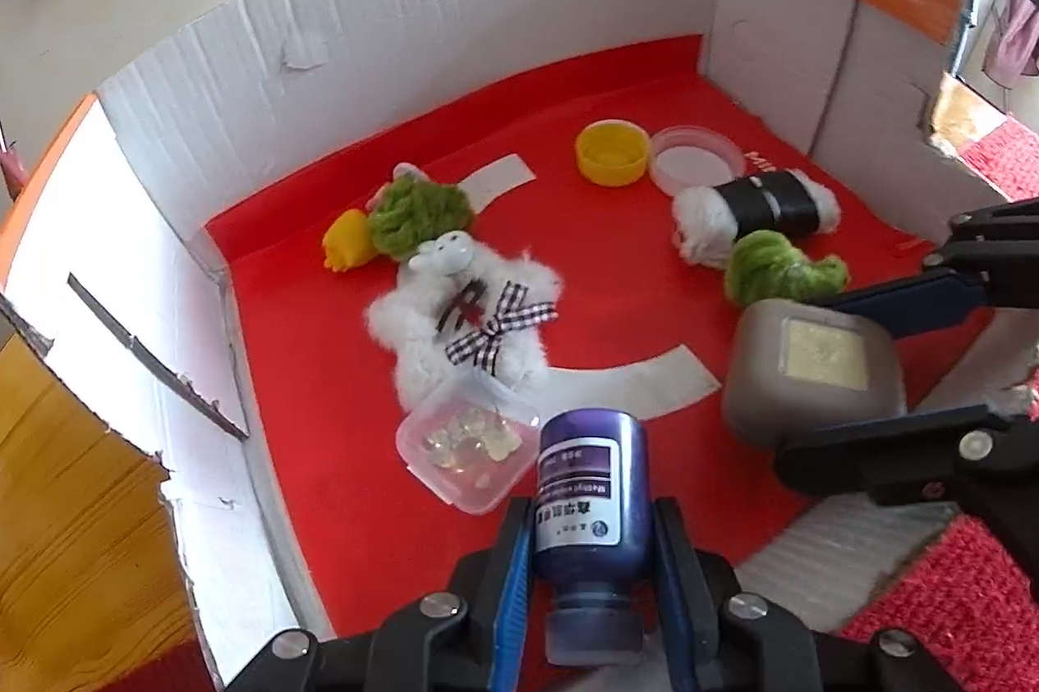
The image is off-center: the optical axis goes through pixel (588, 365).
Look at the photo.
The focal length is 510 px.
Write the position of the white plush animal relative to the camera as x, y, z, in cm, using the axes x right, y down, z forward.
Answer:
(-4.2, -2.3, 15.1)
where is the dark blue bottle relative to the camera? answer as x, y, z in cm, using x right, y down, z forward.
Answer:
(-0.1, 2.2, 10.4)
